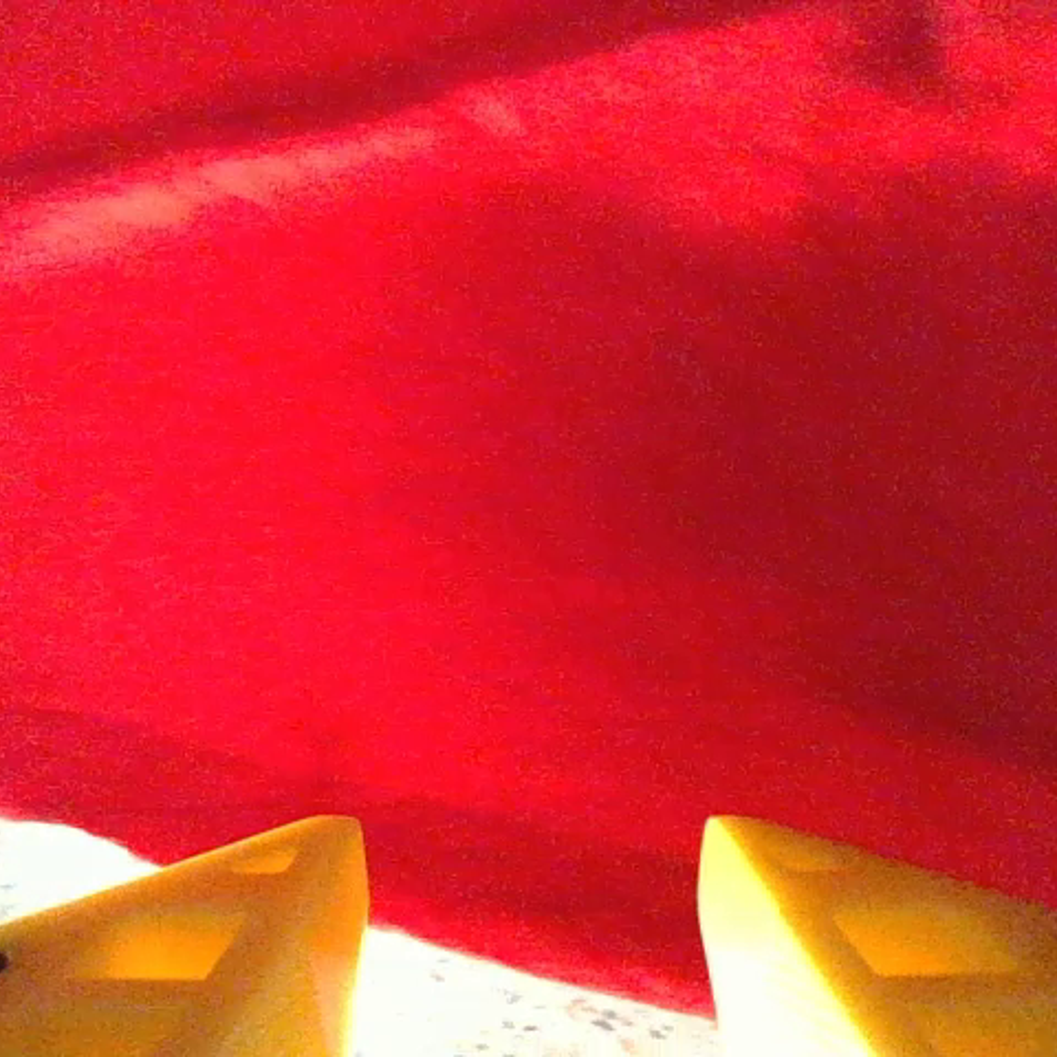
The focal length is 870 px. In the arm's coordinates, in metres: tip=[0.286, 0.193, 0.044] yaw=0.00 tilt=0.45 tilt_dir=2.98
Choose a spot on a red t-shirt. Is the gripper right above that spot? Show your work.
Red t-shirt: pixel (538, 485)
Where the gripper would land: (634, 700)
Gap right in the image ≈ -0.013 m
Gap up in the image ≈ 0.031 m
Image right, in the arm's axes = (cos(yaw), sin(yaw)) = (cos(0.00), sin(0.00)) = (1.000, 0.000)
Image up, in the arm's axes = (-sin(yaw), cos(yaw)) = (0.000, 1.000)
Move = gap right × image right + gap up × image up = -0.013 × (1.000, 0.000) + 0.031 × (0.000, 1.000) = (-0.013, 0.031) m
Goal = tip + move = (0.286, 0.193) + (-0.013, 0.031) = (0.273, 0.224) m
Length of the move = √((-0.013)² + 0.031²) = 0.034 m
Lined up (within 0.02 m)? 0.034 ≥ 0.02, so no
